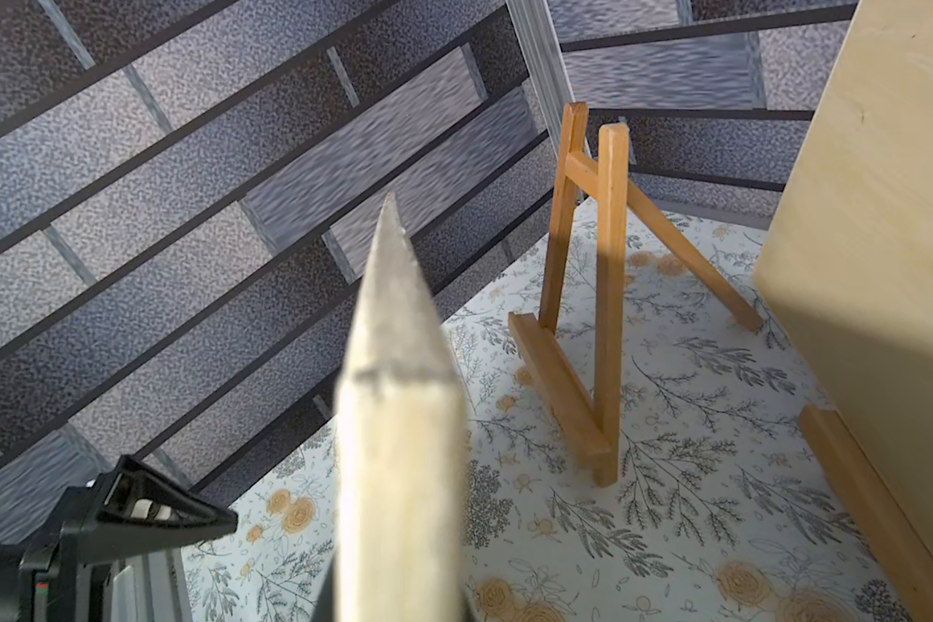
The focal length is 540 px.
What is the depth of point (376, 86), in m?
0.678
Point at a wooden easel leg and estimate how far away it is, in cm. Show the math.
Pixel: (612, 134)
Endpoints: (603, 485), (615, 123)
Size in the image = sqrt((615 - 603)^2 + (485 - 123)^2) = 362 px
Physical size ≈ 27.2 cm
Distance = focal length * physical size / size in the image = 540 * 27.2 / 362 = 40.6 cm
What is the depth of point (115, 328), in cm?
59.7
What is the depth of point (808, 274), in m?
0.412
